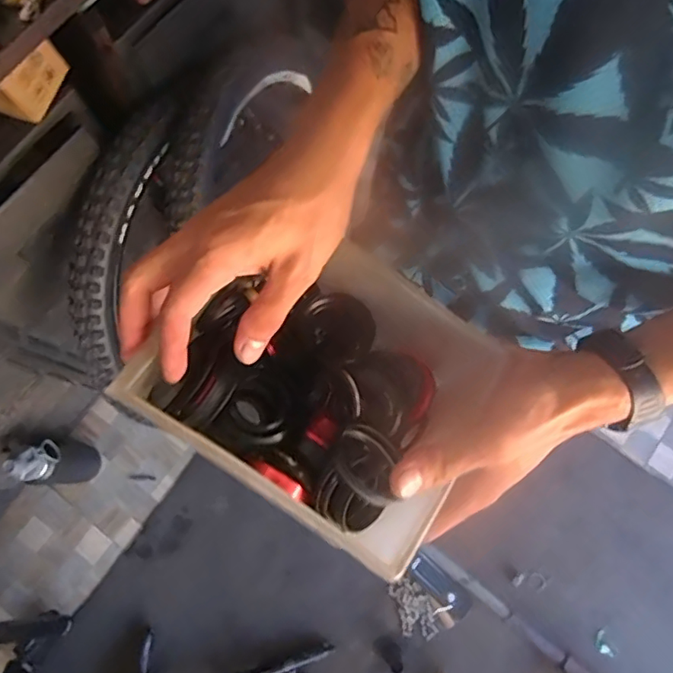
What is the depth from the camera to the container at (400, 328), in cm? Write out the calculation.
Opposite edges: (147, 337), (431, 527)
True span across the line of sight ~ 23.3 cm
Apparent span = sqrt((431 - 147)**2 + (527 - 337)**2) = 342 px
Focal length ~ 550 px
Distance = focal length * true span / apparent span = 550 * 23.3 / 342 = 37.5 cm
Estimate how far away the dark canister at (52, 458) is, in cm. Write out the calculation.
Opposite edges: (3, 463), (101, 462)
True span across the line of sight ~ 22.1 cm
Apparent span = sqrt((101 - 3)**2 + (463 - 462)**2) = 98 px
Distance = focal length * true span / apparent span = 550 * 22.1 / 98 = 124.0 cm
